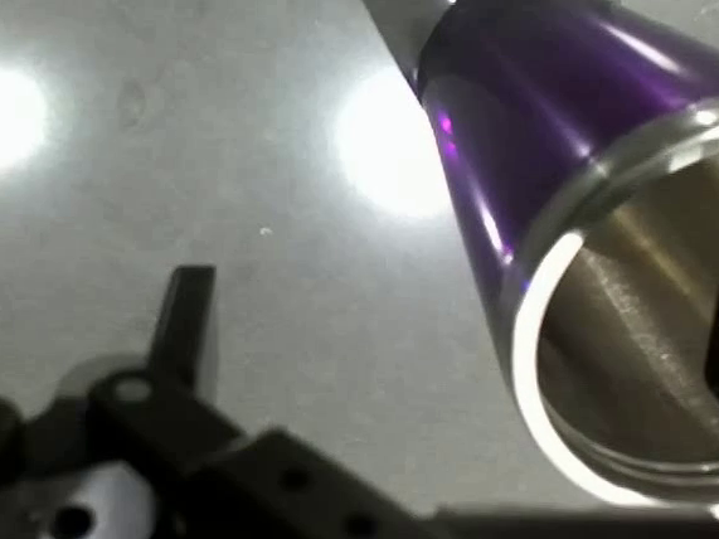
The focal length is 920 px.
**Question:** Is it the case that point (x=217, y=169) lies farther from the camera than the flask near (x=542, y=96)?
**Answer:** yes

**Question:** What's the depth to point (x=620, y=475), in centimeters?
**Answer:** Close to 18.5 cm.

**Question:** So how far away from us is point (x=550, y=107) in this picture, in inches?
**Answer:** The depth is 7.4 in.

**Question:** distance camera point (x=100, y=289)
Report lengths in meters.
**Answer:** I'd say 0.334 m.

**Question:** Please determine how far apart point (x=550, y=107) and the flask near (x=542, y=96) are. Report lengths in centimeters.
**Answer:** About 0.8 cm apart.

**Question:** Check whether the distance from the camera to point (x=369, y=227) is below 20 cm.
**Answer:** no

